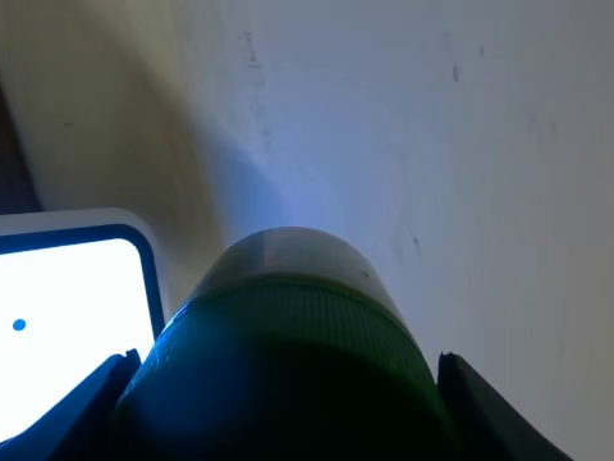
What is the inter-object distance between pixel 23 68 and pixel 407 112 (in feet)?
0.674

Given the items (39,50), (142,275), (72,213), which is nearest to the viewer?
(72,213)

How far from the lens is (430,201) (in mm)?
188

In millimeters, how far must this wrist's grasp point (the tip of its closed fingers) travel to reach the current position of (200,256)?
136

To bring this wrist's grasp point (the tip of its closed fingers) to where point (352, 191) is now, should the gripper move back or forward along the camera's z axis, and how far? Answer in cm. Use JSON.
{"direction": "forward", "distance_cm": 10.0}

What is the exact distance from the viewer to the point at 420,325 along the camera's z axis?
8.04 inches

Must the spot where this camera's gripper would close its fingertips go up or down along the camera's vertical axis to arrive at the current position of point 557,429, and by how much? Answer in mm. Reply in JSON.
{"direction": "down", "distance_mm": 58}

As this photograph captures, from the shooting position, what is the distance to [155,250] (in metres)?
0.190

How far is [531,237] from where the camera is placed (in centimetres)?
18.2

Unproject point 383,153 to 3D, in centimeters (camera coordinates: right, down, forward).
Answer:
(3.3, -3.4, 18.7)

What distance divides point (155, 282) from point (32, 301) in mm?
53

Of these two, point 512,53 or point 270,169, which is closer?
point 512,53

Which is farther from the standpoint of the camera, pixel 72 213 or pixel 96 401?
pixel 72 213

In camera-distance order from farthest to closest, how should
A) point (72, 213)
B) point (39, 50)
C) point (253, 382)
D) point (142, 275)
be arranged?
1. point (39, 50)
2. point (142, 275)
3. point (72, 213)
4. point (253, 382)

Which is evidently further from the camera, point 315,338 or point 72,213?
point 72,213

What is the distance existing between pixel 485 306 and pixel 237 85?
0.154m

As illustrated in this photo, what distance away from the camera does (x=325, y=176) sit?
0.195 meters

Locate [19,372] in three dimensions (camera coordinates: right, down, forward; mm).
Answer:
(-101, 50, 138)

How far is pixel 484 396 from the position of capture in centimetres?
7.5

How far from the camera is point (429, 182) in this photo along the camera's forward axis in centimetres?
18.6

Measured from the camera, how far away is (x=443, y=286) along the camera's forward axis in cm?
19.7

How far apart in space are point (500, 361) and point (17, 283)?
207mm

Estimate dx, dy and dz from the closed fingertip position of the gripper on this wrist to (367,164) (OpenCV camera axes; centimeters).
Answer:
(3.5, -6.4, 9.5)

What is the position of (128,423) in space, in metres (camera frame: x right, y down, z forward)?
(-0.031, 0.034, 0.070)

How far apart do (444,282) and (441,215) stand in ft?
0.103

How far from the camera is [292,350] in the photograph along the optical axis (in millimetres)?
67

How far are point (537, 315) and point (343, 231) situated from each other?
0.093 meters
